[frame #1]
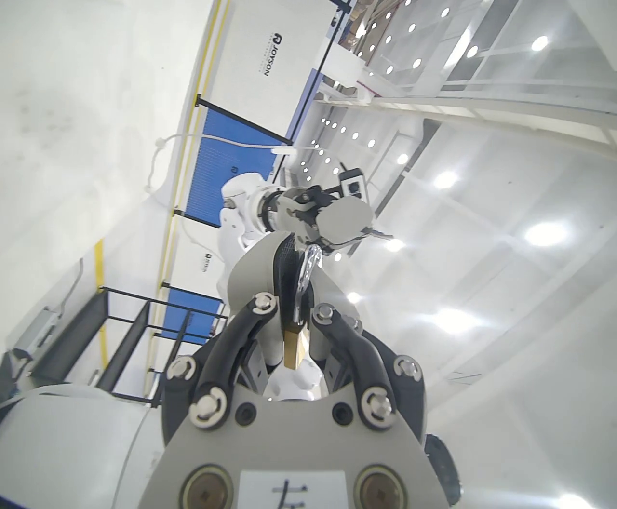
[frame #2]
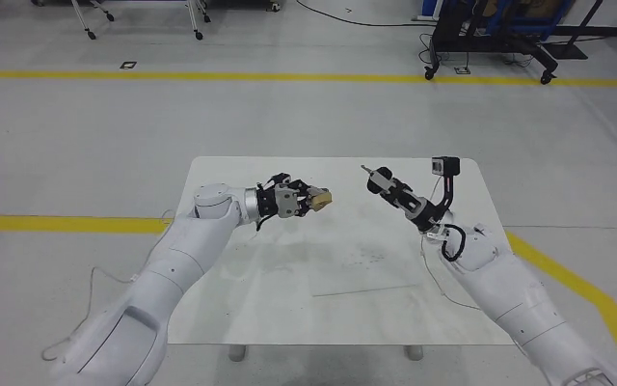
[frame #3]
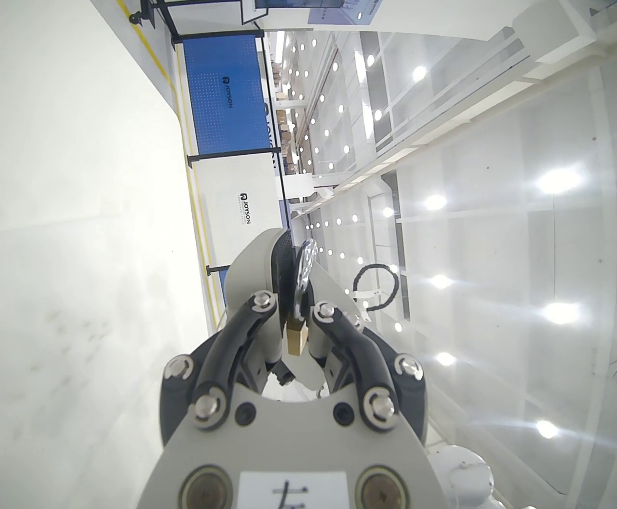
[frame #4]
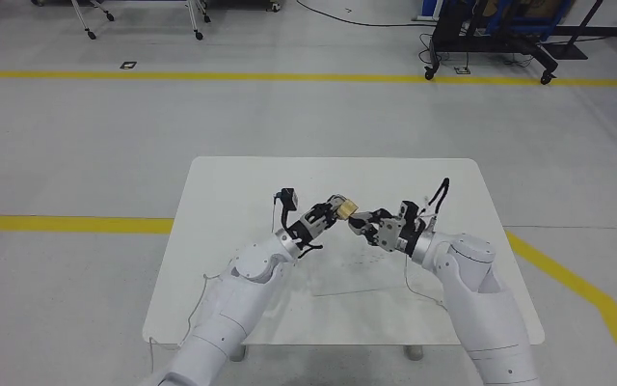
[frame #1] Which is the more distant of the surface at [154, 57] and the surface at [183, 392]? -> the surface at [154, 57]
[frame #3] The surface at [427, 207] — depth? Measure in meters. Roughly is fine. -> 5.5 metres
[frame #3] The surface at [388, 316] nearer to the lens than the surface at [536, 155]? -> no
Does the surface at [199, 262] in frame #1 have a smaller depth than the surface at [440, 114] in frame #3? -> yes
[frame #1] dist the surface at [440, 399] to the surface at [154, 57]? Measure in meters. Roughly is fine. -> 5.8 metres
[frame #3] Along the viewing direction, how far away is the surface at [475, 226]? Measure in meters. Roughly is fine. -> 4.5 metres
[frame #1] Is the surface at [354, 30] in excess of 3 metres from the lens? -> yes
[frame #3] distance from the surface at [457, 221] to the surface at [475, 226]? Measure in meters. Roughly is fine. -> 0.4 metres
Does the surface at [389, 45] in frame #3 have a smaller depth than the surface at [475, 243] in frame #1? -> no
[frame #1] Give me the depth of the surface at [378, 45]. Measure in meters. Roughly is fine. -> 7.0 metres
